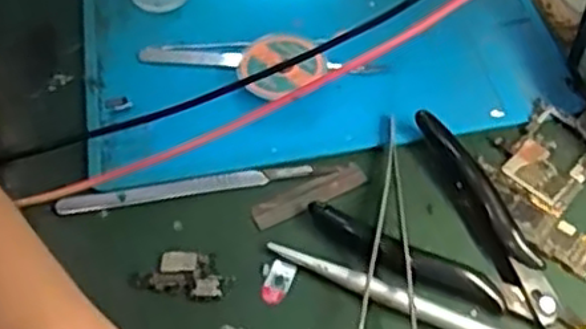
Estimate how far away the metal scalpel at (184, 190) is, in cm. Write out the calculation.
Opposite edges: (54, 208), (314, 169)
Physical size ≈ 12.4 cm
Apparent size = √((314 - 54)² + (208 - 169)²) = 263 px
Focal length ≈ 810 px
Depth = focal length · physical size / apparent size = 810 · 12.4 / 263 = 38.2 cm
